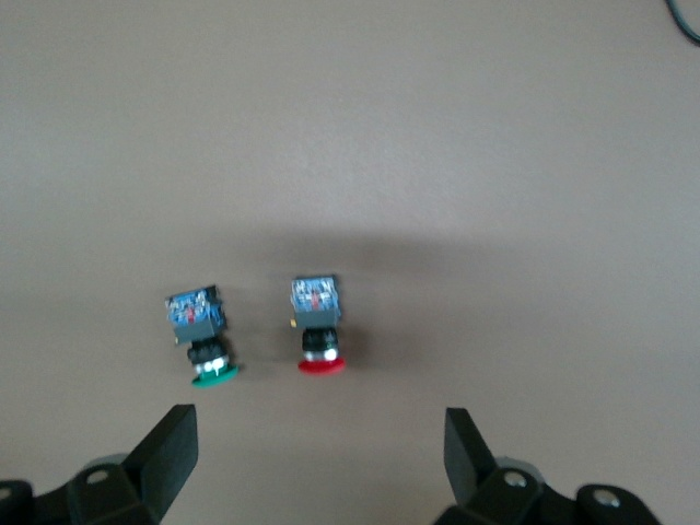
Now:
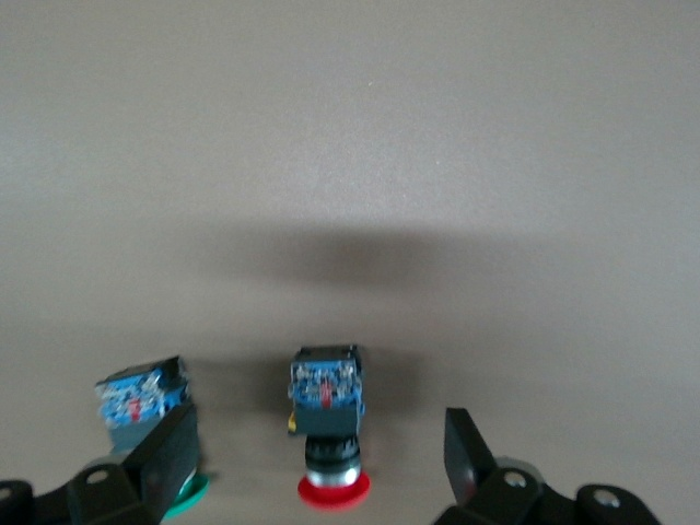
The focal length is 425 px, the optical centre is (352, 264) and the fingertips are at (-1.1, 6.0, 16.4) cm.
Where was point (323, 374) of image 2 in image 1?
[313, 288]
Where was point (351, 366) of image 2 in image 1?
[330, 283]
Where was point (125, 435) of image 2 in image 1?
[184, 332]
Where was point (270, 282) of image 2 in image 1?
[276, 245]
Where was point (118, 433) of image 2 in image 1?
[180, 331]
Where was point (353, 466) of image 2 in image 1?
[333, 347]
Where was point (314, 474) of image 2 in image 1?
[307, 353]
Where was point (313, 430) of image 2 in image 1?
[307, 325]
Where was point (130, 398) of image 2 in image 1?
[187, 308]
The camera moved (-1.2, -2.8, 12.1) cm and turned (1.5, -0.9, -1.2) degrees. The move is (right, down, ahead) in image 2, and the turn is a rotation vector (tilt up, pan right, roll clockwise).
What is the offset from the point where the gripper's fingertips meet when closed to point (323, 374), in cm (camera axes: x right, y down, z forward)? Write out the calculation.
In image 1: (313, 288)
Lens distortion: small
With the camera's turn undone = (313, 288) rotated by (-1.5, 0.9, 1.2) degrees = (319, 298)
Parallax in y = 298 - 374 = -76 px
Pixels from centre = 298 - 264 = 34 px
Depth = (focal length · move down - pixels from centre · move ahead) / parallax = (425 · (-2.8) - 34 · 12.1) / (-76) = (-1190 - 411.4) / (-76) = -1601.4 / (-76) = 21.1 cm
Right of the camera = (x - centre x) · depth / focal length = (323 - 352) · 21.1 / 425 = -1.4 cm
Down from the camera = (y - centre y) · depth / focal length = (374 - 264) · 21.1 / 425 = 5.5 cm
From the fingertips = (right, down, depth) - fingertips = (-1.4, 5.5, 21.1) - (-1.1, 6.0, 16.4) = (-0.3, -0.5, 4.7) cm
Would closing now pinch that exact spot? no
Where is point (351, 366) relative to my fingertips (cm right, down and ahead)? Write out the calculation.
In image 1: (330, 283)
Lens distortion: small
With the camera's turn undone = (330, 283) rotated by (-1.5, 0.9, 1.2) degrees = (336, 294)
Parallax in y = 294 - 366 = -72 px
Pixels from centre = 294 - 264 = 30 px
Depth = (focal length · move down - pixels from centre · move ahead) / parallax = (425 · (-2.8) - 30 · 12.1) / (-72) = (-1190 - 363) / (-72) = -1553 / (-72) = 21.6 cm
Right of the camera = (x - centre x) · depth / focal length = (351 - 352) · 21.6 / 425 = -0.1 cm
Down from the camera = (y - centre y) · depth / focal length = (366 - 264) · 21.6 / 425 = 5.2 cm
From the fingertips = (right, down, depth) - fingertips = (-0.1, 5.2, 21.6) - (-1.1, 6.0, 16.4) = (1.0, -0.8, 5.2) cm
Would closing now pinch that exact spot? no
